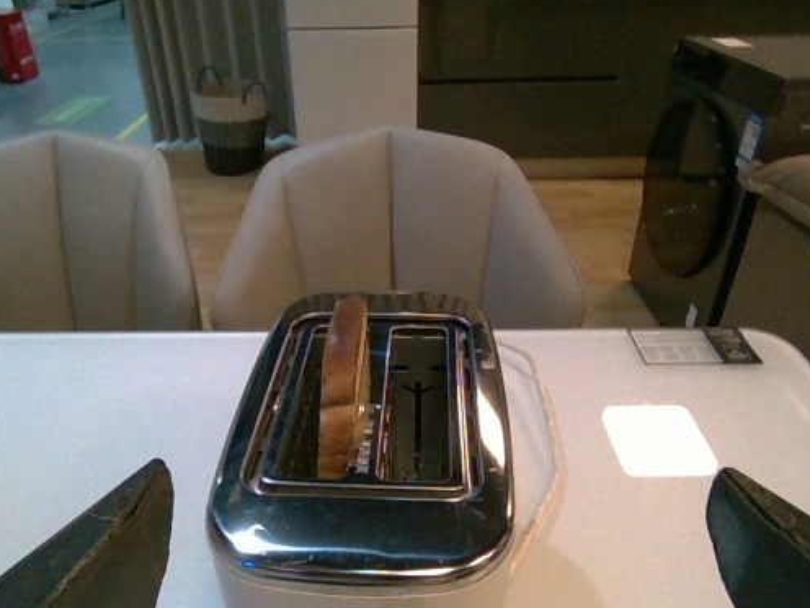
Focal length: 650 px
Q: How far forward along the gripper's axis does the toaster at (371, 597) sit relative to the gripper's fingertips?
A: 0.113 m
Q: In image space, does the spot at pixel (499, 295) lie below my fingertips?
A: No
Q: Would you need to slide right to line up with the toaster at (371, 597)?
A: No
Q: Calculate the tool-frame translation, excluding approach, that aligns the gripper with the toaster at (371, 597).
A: Left 0.015 m, then down 0.168 m
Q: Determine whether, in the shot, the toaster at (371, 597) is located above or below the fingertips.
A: Below
